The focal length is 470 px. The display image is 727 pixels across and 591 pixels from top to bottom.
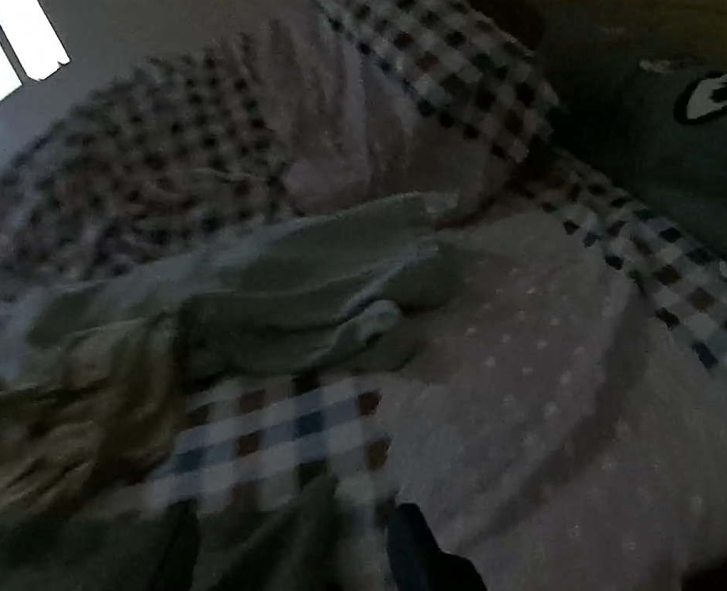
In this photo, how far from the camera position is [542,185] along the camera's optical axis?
0.57 metres

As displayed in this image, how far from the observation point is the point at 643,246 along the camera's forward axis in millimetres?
406

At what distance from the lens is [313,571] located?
0.725ft

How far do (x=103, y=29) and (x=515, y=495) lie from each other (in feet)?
4.39

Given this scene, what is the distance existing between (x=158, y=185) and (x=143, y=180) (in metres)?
0.07

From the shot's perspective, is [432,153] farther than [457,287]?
Yes

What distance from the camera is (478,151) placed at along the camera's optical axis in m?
0.55

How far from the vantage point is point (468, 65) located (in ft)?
1.72

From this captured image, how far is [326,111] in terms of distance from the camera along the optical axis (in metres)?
0.69

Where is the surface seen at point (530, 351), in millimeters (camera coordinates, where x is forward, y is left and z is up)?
(337, -125, -37)

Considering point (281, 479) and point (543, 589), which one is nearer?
point (543, 589)

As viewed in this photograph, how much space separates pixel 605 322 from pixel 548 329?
1.90 inches

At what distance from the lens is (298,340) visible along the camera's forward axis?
41.6 cm

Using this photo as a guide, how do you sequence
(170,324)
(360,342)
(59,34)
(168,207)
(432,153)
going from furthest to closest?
(59,34)
(168,207)
(432,153)
(170,324)
(360,342)

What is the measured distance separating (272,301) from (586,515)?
0.31 m

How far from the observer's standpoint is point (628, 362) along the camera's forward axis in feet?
0.98

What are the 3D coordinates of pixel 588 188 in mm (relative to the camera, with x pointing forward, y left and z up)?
(533, -280, 144)

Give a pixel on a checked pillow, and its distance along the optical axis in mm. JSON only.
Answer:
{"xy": [442, 51], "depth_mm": 534}
